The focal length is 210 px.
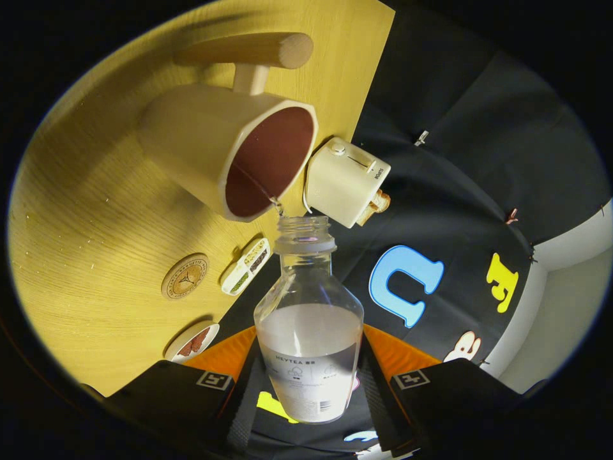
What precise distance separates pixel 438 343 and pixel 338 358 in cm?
87.7

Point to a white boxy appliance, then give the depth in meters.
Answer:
[346, 180], 0.403 meters

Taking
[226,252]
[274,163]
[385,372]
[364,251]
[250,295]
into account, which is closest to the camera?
[385,372]

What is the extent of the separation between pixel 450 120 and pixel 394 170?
17.36 inches

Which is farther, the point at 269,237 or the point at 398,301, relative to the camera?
the point at 398,301

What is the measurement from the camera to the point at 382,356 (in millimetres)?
86

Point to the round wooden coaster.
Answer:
(184, 276)

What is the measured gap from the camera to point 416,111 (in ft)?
2.445

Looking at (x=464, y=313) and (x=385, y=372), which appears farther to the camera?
(x=464, y=313)

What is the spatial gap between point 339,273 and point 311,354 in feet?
2.064

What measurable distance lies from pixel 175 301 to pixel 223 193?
0.261 metres

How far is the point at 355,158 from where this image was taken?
0.406 metres

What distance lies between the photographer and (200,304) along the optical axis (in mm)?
324

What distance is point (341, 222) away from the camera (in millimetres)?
540

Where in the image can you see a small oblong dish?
(245, 266)

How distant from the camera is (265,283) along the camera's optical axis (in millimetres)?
662

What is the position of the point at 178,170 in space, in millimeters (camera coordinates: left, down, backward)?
(69, -37, -94)

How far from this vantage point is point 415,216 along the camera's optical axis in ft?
2.568

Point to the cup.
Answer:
(227,153)

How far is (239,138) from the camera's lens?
2.88 inches

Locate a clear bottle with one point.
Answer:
[310,332]

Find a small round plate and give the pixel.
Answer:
[193, 342]

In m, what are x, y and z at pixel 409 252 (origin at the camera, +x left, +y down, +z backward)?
(-0.396, 0.097, -0.733)
